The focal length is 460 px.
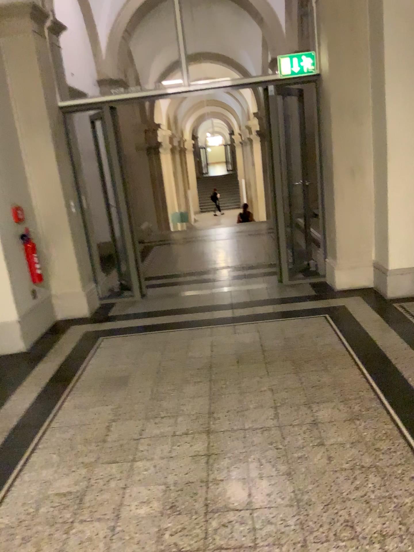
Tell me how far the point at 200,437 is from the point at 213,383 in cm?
62

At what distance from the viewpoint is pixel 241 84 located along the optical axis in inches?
184

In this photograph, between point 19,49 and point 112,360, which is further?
point 19,49

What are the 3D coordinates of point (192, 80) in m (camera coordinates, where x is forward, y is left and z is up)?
(4.77, 0.15, 1.97)

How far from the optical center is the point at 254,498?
206 cm

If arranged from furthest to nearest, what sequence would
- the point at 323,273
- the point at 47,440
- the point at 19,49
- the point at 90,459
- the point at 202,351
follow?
the point at 323,273 → the point at 19,49 → the point at 202,351 → the point at 47,440 → the point at 90,459

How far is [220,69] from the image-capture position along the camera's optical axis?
486 cm

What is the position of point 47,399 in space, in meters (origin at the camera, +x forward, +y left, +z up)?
(3.20, 1.11, -0.90)

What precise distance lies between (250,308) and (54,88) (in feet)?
9.48

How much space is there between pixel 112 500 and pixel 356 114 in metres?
3.84

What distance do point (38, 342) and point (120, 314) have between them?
0.85 m

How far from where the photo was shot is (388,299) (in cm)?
430

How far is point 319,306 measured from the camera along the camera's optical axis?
4.39m

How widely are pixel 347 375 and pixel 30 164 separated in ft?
11.4

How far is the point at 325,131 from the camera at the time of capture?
4.58 meters

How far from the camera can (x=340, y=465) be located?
221 cm

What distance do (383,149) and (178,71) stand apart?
7.17ft

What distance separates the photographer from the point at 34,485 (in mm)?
2324

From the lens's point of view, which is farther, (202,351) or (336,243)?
(336,243)

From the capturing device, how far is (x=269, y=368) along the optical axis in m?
3.29

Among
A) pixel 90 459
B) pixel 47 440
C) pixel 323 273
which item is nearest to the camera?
pixel 90 459

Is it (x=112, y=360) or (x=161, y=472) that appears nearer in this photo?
(x=161, y=472)

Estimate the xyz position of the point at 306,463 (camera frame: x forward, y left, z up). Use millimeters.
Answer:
(2256, -492, -952)
